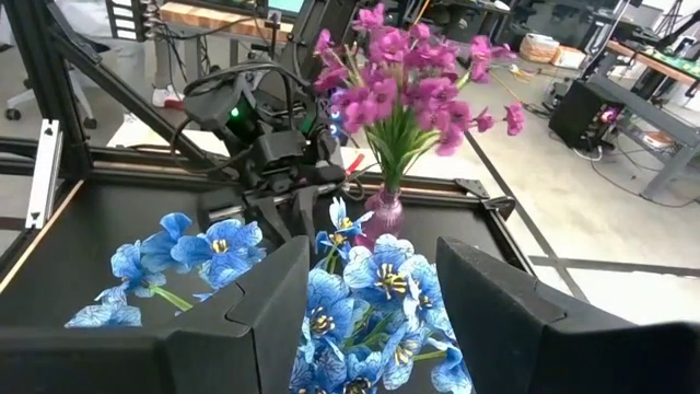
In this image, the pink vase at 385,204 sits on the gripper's right.
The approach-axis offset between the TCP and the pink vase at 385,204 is 36.8 centimetres.
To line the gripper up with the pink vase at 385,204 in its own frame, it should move 4.1 centimetres to the right and 13.5 centimetres down.
